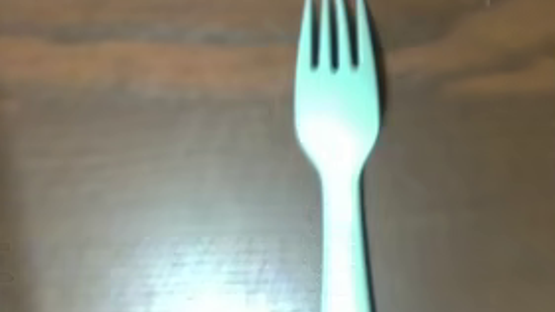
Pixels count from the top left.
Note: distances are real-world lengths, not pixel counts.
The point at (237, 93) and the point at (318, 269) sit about 7 cm from each other.
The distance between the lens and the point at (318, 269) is 22 cm.
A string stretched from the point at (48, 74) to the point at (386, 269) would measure 13 cm.
